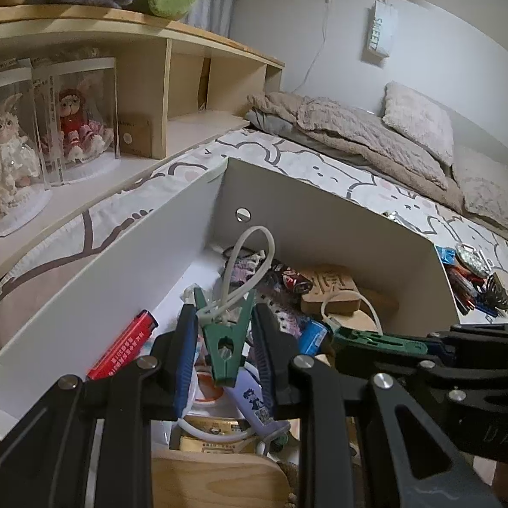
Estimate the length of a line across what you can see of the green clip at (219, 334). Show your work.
True size ≈ 1.8 cm
Edges: (202, 331), (244, 340)
Size in the image = √((244 - 202)² + (340 - 331)²) = 43 px
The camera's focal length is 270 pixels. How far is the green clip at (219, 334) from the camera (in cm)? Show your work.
Distance = focal length · true size / size in the image = 270 · 1.8 / 43 = 11.3 cm
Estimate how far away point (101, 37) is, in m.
0.273
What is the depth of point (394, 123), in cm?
83.5
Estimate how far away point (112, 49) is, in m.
0.360
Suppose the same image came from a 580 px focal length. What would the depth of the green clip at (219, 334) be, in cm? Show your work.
Distance = focal length · true size / size in the image = 580 · 1.8 / 43 = 24.3 cm
